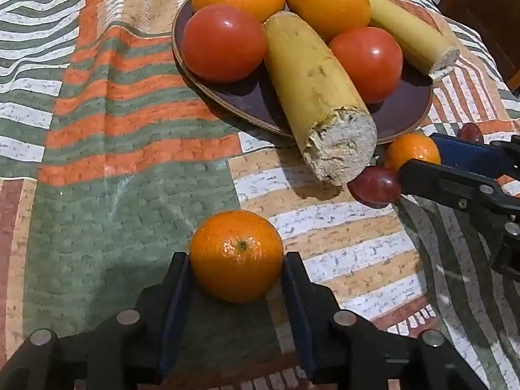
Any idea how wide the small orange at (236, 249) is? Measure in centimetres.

Close to 3.5 centimetres.

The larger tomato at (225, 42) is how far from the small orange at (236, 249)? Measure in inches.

About 4.0 inches apart.

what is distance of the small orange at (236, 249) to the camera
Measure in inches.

4.1 inches, roughly.

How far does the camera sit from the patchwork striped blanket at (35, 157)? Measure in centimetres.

Depth: 14.2 centimetres.

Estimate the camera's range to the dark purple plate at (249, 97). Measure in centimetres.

It's about 16.5 centimetres away.

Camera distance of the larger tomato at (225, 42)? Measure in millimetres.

The camera is 140 millimetres from the larger tomato at (225, 42).

